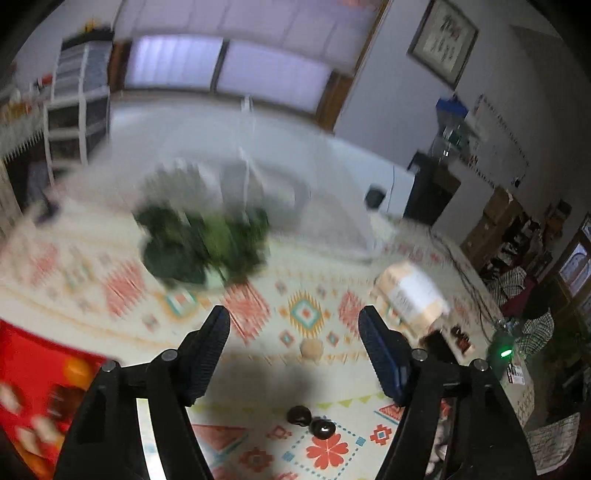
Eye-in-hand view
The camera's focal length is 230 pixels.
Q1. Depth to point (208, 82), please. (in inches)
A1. Roughly 40.4 inches

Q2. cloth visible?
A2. Yes

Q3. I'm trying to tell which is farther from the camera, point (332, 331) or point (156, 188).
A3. Point (156, 188)

